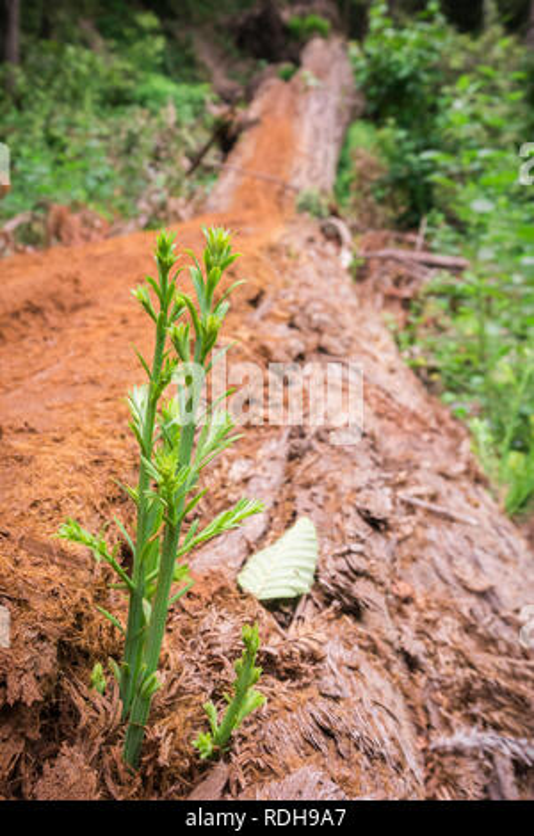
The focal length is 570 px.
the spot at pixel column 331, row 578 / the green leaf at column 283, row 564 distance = 0.03m.
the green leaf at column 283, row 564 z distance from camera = 0.27m.
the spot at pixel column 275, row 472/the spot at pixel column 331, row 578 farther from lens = The spot at pixel column 275, row 472.
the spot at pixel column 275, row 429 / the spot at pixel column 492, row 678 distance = 0.19m.
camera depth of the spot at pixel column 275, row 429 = 0.37m.
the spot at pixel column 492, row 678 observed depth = 0.30m.
